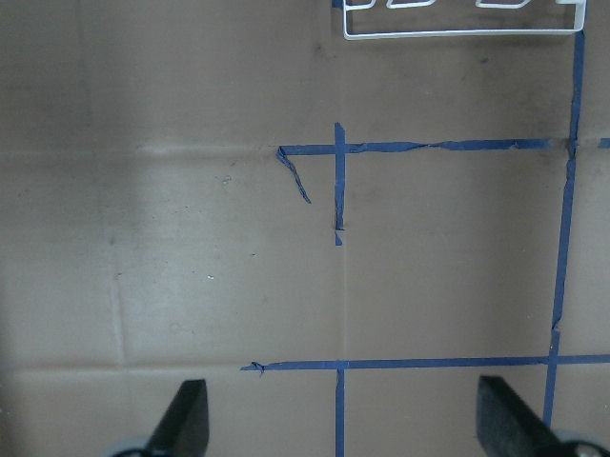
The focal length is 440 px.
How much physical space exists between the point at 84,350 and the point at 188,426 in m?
0.443

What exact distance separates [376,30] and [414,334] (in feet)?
1.053

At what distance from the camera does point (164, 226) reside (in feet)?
1.544

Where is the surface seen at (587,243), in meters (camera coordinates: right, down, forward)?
(0.299, 0.016, 0.472)

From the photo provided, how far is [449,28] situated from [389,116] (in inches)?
3.95

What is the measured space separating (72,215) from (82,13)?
0.663ft

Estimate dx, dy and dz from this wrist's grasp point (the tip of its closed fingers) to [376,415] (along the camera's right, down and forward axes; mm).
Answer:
(69, 159, 352)

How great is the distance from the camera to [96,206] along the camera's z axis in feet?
1.532

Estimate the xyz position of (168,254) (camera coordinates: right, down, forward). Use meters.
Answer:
(-0.149, 0.028, 0.477)

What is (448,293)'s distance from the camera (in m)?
0.483

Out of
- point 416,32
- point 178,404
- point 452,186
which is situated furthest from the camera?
point 452,186

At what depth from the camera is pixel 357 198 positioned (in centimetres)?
46.4

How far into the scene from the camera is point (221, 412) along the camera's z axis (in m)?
0.513

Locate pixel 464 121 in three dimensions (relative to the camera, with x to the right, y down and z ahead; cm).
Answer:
(15.9, -10.9, 44.8)

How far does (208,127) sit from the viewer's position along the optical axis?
0.451m

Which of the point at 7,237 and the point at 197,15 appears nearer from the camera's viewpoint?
the point at 197,15

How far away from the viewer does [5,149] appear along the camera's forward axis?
45.6 cm

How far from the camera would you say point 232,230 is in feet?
1.547

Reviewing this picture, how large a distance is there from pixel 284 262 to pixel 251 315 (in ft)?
0.235

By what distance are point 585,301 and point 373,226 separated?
0.820ft

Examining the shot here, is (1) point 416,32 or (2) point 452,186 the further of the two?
(2) point 452,186

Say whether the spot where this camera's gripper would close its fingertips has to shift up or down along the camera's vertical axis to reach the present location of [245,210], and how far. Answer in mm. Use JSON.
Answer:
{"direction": "up", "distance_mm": 76}

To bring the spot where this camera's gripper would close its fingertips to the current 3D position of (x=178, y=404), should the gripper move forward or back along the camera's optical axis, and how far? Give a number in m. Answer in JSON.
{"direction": "back", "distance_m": 0.032}

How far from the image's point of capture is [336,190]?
18.20 inches

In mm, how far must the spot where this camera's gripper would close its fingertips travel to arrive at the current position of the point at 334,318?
333

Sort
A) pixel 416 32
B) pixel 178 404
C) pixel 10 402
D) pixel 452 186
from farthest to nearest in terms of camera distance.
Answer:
pixel 10 402 > pixel 452 186 > pixel 416 32 > pixel 178 404
